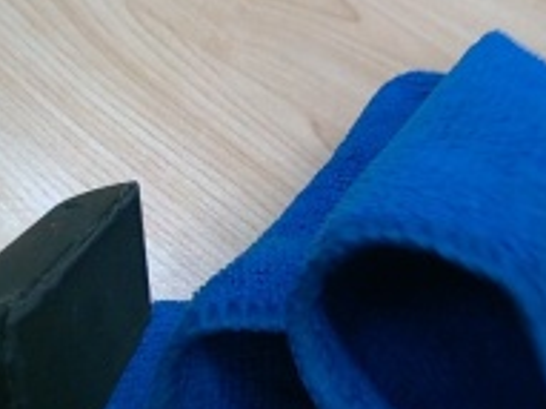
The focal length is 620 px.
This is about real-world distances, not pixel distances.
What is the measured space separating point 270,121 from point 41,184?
2.74 inches

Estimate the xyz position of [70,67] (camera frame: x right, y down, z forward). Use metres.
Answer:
(-0.066, -0.045, 0.209)

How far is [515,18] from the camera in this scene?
0.749ft

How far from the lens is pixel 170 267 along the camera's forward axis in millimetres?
173

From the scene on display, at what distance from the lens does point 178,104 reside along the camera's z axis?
7.96 inches

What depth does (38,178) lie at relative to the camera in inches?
7.36

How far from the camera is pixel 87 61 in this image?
21.1 cm

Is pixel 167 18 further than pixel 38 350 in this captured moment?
Yes

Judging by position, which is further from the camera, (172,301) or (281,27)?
(281,27)

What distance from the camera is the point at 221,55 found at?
0.214 m

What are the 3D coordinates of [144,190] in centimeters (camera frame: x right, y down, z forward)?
(-3.7, -0.4, 18.6)

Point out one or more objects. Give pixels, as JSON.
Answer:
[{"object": "cloth", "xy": [510, 187]}]

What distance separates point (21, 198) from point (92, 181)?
0.064ft

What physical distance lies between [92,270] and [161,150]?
11.4 centimetres

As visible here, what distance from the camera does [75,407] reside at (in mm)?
79

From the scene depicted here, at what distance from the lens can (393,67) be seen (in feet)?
0.699

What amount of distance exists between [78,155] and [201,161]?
0.036 m
